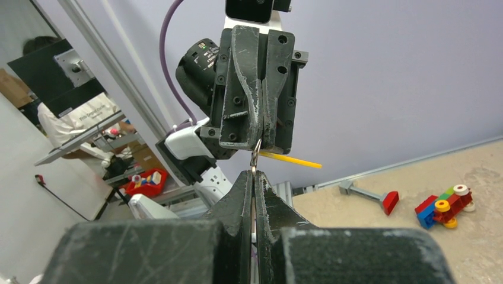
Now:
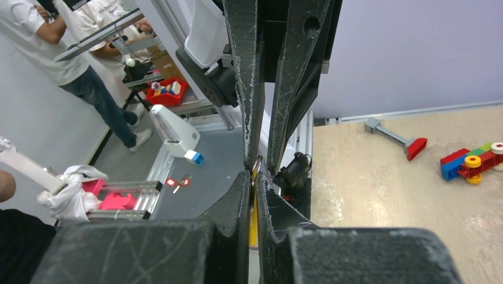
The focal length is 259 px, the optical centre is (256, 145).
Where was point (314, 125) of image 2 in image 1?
[293, 195]
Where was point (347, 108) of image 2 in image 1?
[321, 175]
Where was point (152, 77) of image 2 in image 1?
[133, 171]
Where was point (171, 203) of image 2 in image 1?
out of view
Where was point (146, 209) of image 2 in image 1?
out of view
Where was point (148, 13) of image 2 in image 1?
[128, 112]
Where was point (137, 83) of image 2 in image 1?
[117, 178]
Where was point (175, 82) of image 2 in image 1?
[156, 172]
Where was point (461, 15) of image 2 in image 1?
[392, 86]
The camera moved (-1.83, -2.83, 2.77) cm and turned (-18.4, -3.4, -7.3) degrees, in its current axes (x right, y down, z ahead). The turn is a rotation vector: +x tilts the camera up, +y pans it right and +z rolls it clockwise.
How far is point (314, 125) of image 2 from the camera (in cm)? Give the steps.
Match in image 1: (293, 195)
Lens distortion: small
Corrected for the turn = (293, 195) rotated by (18.4, 3.4, 7.3) degrees = (307, 117)
Disparity in y = 117 - 125 = -8 px, too small to triangulate
Depth ≈ 86.3 cm
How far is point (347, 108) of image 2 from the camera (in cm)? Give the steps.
Match in image 1: (321, 175)
Lens distortion: small
Corrected for the turn = (321, 175) rotated by (18.4, 3.4, 7.3) degrees = (339, 100)
Disparity in x = 339 - 347 = -8 px, too small to triangulate
Depth ≈ 84.1 cm
